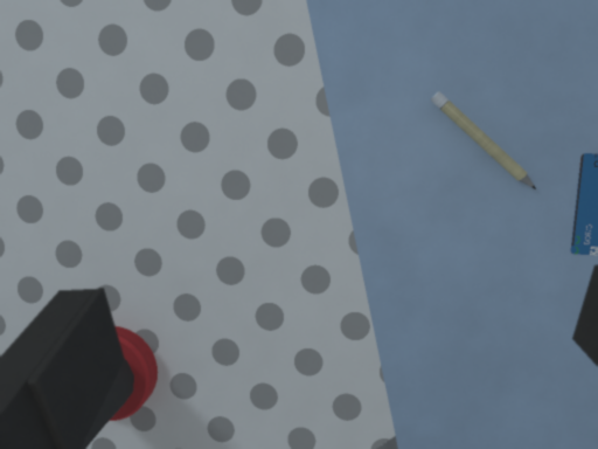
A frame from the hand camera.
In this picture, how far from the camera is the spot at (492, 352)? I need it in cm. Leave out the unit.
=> 37.5
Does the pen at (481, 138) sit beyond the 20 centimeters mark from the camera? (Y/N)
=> Y
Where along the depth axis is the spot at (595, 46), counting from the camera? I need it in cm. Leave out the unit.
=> 33.7
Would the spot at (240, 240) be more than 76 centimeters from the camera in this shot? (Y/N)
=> N
